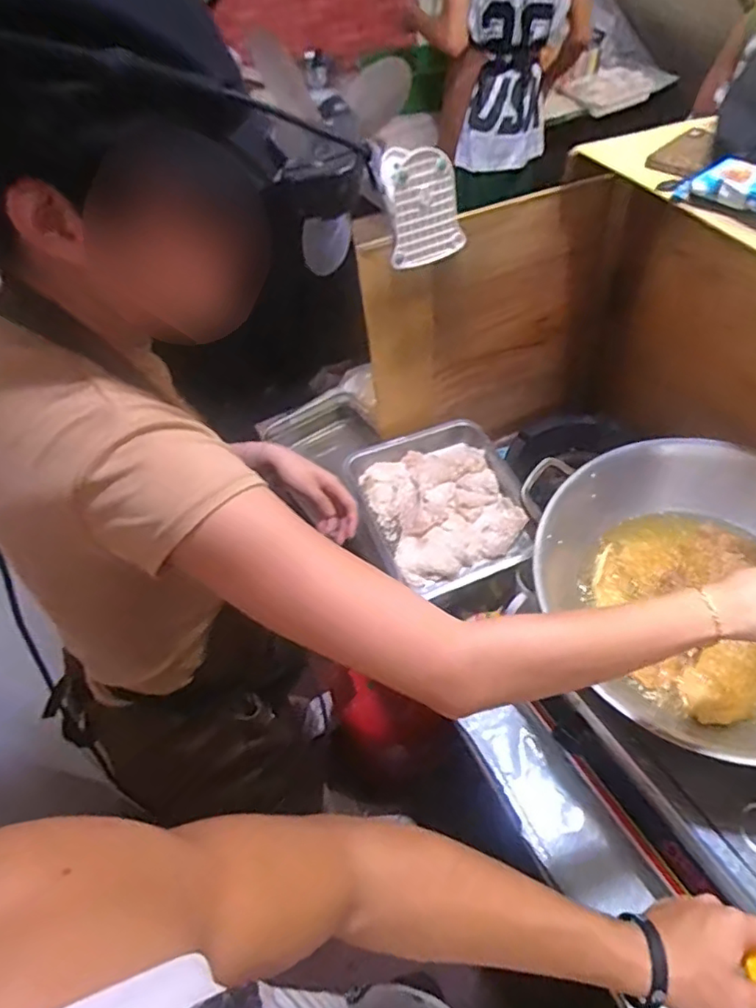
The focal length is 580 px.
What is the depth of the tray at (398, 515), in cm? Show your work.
Opposite edges: (352, 542), (521, 488)
True span ~ 28.8 cm
Span in the image = sqrt((521 - 352)**2 + (542 - 488)**2) = 177 px
Depth = focal length * true span / span in the image = 580 * 28.8 / 177 = 94.4 cm
